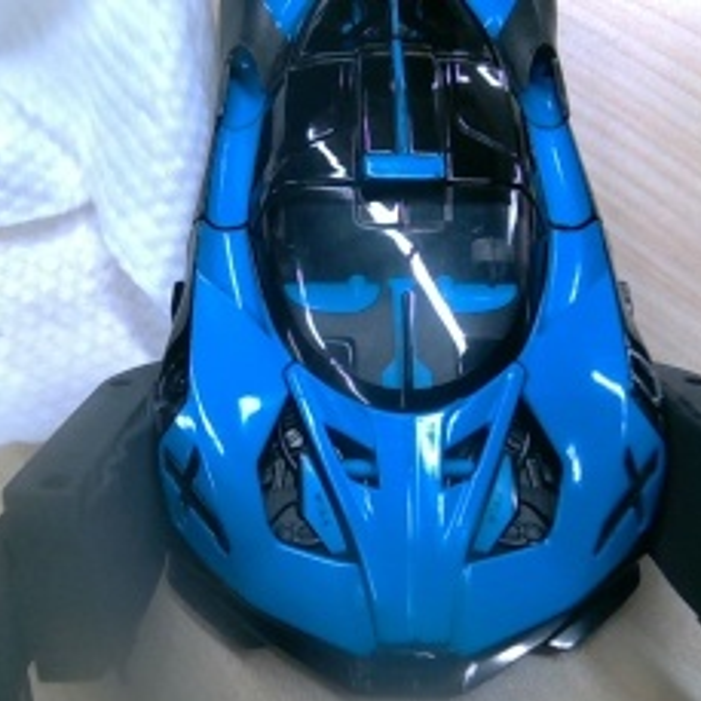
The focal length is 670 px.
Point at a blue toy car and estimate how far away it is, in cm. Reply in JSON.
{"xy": [408, 390], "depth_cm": 8.9}
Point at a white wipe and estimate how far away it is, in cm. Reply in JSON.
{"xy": [32, 120], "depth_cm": 12.7}
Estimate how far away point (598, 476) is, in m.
0.083
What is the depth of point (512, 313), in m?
0.094
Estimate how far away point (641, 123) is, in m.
0.148
